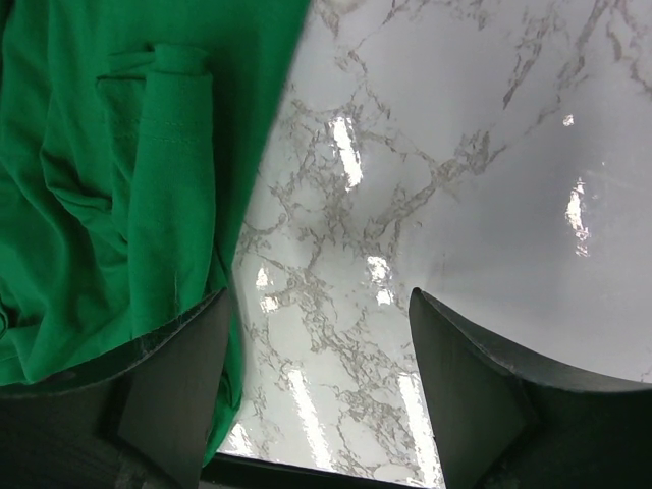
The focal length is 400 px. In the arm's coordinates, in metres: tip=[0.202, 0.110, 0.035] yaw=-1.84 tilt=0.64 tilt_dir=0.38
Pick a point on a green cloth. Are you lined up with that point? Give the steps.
Green cloth: pixel (94, 162)
Going straight down, the gripper lands at: (344, 273)
Error right in the image ≈ -0.133 m
Error up in the image ≈ 0.041 m
Image right, in the arm's axes = (cos(yaw), sin(yaw)) = (cos(-1.84), sin(-1.84)) = (-0.266, -0.964)
Image up, in the arm's axes = (-sin(yaw), cos(yaw)) = (0.964, -0.266)
Move = error right × image right + error up × image up = -0.133 × (-0.266, -0.964) + 0.041 × (0.964, -0.266) = (0.075, 0.117) m
Goal = tip + move = (0.202, 0.110) + (0.075, 0.117) = (0.277, 0.227) m
Length of the move = √(0.075² + 0.117²) = 0.139 m
Lined up (within 0.02 m)? 0.139 ≥ 0.02, so no
